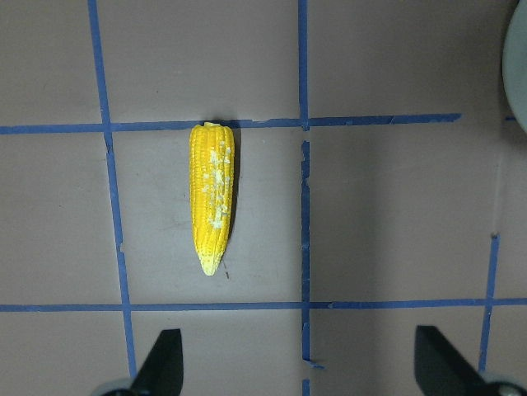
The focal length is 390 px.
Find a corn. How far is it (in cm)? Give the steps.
Pixel: (212, 206)
Edges: (212, 123), (212, 275)
Size in pixels = 275 − 123 = 152 px
Physical size ≈ 18.5 cm
Distance = focal length × physical size ÷ size in pixels = 390 × 18.5 ÷ 152 = 47.5 cm
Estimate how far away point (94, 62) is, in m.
0.446
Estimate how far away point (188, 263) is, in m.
0.505
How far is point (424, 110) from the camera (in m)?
0.453
